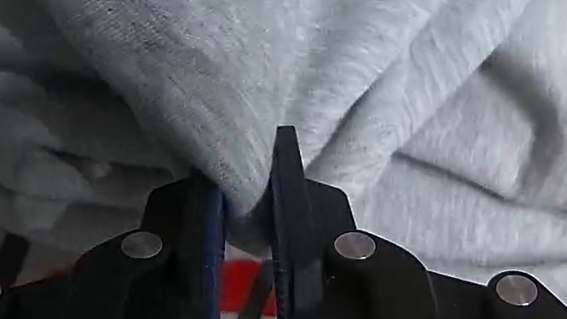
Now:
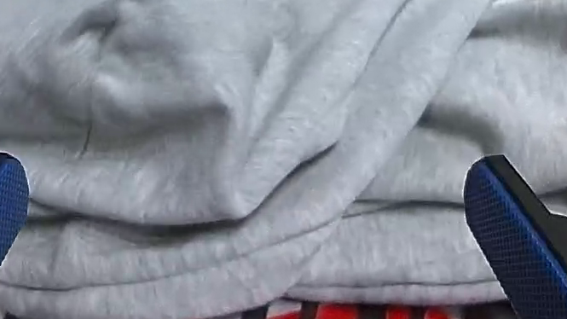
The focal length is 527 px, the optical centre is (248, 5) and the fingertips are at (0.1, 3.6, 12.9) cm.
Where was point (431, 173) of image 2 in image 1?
[469, 140]
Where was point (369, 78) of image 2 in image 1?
out of view
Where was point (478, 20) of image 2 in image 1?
out of view
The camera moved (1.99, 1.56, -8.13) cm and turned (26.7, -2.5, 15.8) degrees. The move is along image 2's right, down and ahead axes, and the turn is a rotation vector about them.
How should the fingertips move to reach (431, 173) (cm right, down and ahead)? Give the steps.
Same point in image 1: (469, 140)
Lens distortion: large, but it has little effect on this depth
Corrected for the turn = (469, 140) rotated by (-26.7, 2.5, -15.8) degrees = (631, 369)
Parallax in x = 631 − 431 = 200 px
Pixels from centre = 631 − 248 = 383 px
Depth = (focal length × move right − pixels from centre × move ahead) ÷ parallax = (527 × 1.99 − 383 × (-8.13)) ÷ 200 = (1048.73 − (-3113.79)) ÷ 200 = 4162.52 ÷ 200 = 20.8 cm
Right of the camera ≈ 7.8 cm
Down from the camera ≈ 7.2 cm
Offset = (right, down, depth) − fingertips = (7.8, 7.2, 20.8) − (0.1, 3.6, 12.9) = (7.7, 3.6, 7.9) cm
Would closing now pinch that exact spot? no
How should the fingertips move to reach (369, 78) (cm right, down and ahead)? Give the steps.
Same point in image 1: out of view, so can't triangulate
Depth ≈ 25.4 cm
Right of the camera ≈ 6.0 cm
Down from the camera ≈ 3.6 cm
Offset = (right, down, depth) − fingertips = (6.0, 3.6, 25.4) − (0.1, 3.6, 12.9) = (5.9, 0.0, 12.5) cm
Would closing now pinch that exact spot? no
